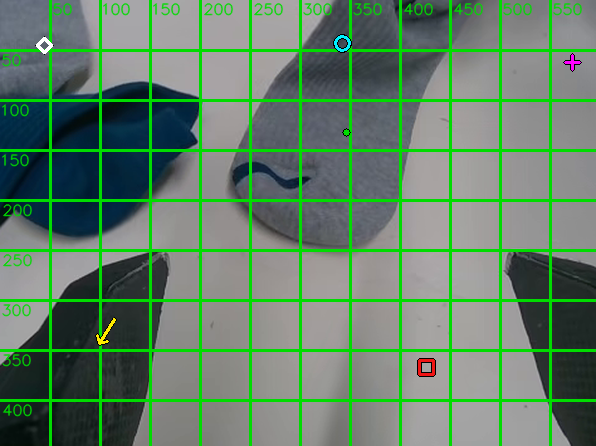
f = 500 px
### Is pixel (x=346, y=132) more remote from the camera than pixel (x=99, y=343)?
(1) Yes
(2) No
1

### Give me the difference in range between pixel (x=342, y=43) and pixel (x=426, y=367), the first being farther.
3 cm

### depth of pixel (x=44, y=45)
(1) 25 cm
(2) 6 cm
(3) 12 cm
1

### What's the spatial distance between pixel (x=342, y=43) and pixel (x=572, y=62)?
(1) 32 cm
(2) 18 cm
2

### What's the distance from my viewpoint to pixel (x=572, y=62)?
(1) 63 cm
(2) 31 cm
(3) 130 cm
2

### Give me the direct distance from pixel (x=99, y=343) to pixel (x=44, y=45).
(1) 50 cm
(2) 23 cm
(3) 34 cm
2

